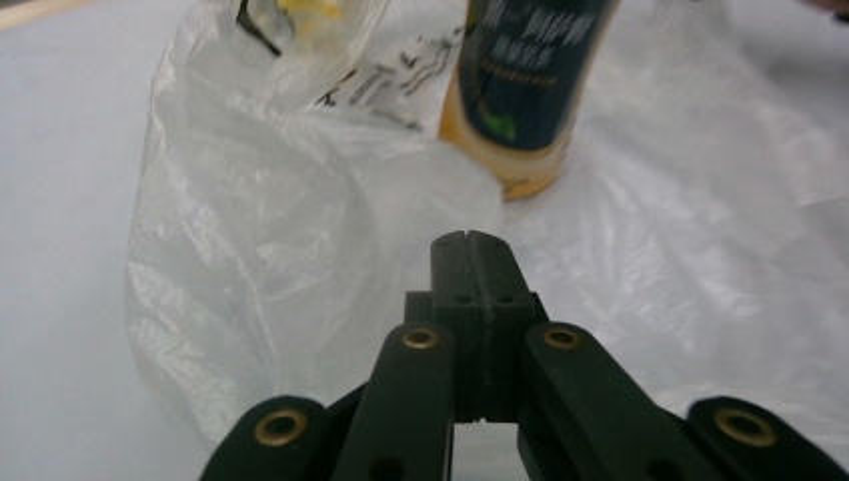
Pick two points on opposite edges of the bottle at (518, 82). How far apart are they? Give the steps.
Actual size: about 5.0 cm
Edge pixels: (458, 61), (576, 104)
Size in pixels = sqrt((576 - 458)^2 + (104 - 61)^2) = 126 px
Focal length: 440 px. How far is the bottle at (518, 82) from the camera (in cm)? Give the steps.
Depth = focal length * actual size / size in pixels = 440 * 5.0 / 126 = 17.5 cm
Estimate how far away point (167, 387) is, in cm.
12.2
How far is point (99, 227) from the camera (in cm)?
18.2
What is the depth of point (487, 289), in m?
0.086
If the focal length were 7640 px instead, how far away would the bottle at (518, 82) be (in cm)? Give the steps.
Depth = focal length * actual size / size in pixels = 7640 * 5.0 / 126 = 303.2 cm
